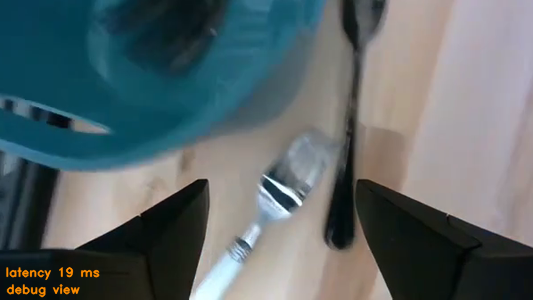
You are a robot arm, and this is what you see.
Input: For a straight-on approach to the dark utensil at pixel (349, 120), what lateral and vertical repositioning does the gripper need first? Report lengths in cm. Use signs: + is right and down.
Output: 4.1, -1.2
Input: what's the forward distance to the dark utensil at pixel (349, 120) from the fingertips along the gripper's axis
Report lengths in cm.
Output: 5.5
